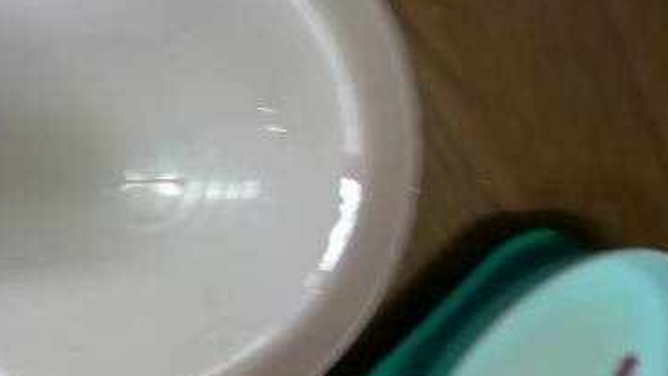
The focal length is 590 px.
What's the depth to the point at (x=406, y=201) in inches?
Answer: 8.9
Given 20 inches, is the point at (x=407, y=68) nearer the camera than that? Answer yes or no.
Answer: yes
closer to camera: the point at (x=230, y=287) or the point at (x=605, y=26)?
Answer: point at (x=230, y=287)
distance camera the point at (x=446, y=6)
Measure in inches.
Answer: 9.4
Depth reading at the point at (x=522, y=263) in inches?
Answer: 10.9
